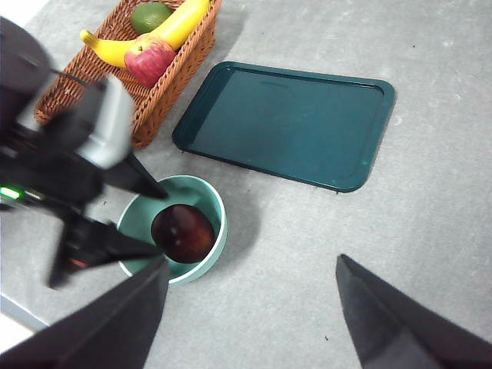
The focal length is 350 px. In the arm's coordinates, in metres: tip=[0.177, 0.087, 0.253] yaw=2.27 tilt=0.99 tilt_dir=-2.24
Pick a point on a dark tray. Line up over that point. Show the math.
Dark tray: at (288, 122)
Spot straight below the gripper: (328, 357)
Error right in the picture ≈ -0.017 m
Error up in the picture ≈ 0.272 m
Picture right, in the arm's axes = (cos(yaw), sin(yaw)) = (cos(2.27), sin(2.27)) = (-0.644, 0.765)
Picture up, in the arm's axes = (-sin(yaw), cos(yaw)) = (-0.765, -0.644)
Move = error right * picture right + error up * picture up = -0.017 * (-0.644, 0.765) + 0.272 * (-0.765, -0.644) = (-0.197, -0.188) m
Target = tip + move = (0.177, 0.087) + (-0.197, -0.188) = (-0.020, -0.101) m
Distance to move = sqrt((-0.197)^2 + (-0.188)^2) = 0.272 m
Lined up before the move (within 0.02 m)? 0.272 >= 0.02, so no
